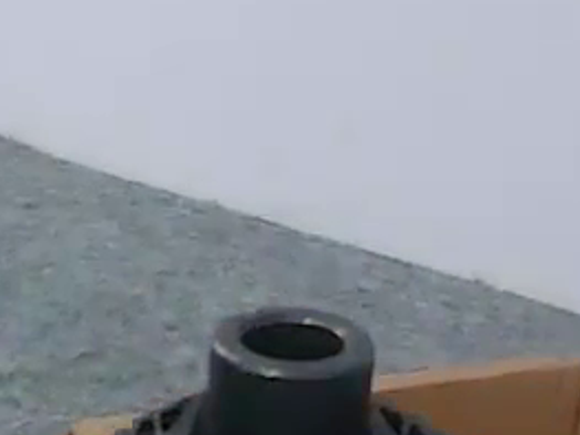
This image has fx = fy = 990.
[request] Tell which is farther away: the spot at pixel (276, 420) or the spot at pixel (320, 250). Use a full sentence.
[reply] For the spot at pixel (276, 420) versus the spot at pixel (320, 250), the deeper object is the spot at pixel (320, 250).
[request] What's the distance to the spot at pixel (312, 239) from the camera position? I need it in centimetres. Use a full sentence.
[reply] The spot at pixel (312, 239) sits 40.5cm from the camera.
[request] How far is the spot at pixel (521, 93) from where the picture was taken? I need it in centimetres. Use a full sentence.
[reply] The spot at pixel (521, 93) appears at a camera distance of 36.3cm.
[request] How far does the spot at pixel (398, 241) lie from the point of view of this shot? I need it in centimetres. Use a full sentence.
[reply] The spot at pixel (398, 241) has a depth from the camera of 39.9cm.
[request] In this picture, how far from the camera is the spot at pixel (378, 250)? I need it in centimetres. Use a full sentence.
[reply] The depth of the spot at pixel (378, 250) is 40.3cm.
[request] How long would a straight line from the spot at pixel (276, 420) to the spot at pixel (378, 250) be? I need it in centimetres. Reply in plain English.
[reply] Straight-line distance, the spot at pixel (276, 420) to the spot at pixel (378, 250): 29.6cm.
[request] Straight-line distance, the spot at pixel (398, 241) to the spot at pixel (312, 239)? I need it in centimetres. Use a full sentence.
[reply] The spot at pixel (398, 241) and the spot at pixel (312, 239) sit about 3.5cm from each other.
